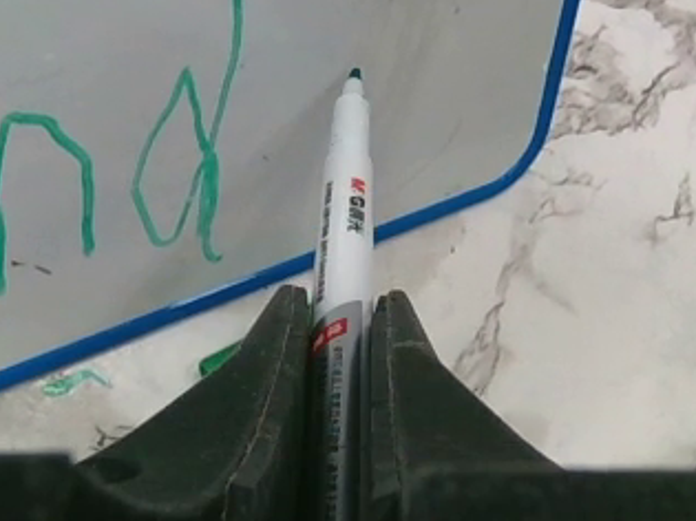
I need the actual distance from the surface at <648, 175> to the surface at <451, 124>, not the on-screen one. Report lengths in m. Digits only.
0.098
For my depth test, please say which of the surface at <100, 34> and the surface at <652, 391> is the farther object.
surface at <652, 391>
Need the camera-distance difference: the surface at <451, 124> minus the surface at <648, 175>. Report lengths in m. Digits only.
-0.060
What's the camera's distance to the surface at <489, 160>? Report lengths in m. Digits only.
0.261
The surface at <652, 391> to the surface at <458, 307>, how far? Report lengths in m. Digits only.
0.070
